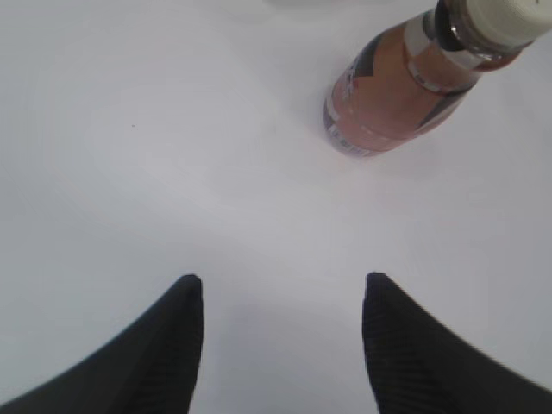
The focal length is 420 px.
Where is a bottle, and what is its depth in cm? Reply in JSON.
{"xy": [409, 79], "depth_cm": 18.4}
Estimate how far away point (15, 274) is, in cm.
24.7
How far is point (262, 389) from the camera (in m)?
0.26
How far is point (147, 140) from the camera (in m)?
0.27
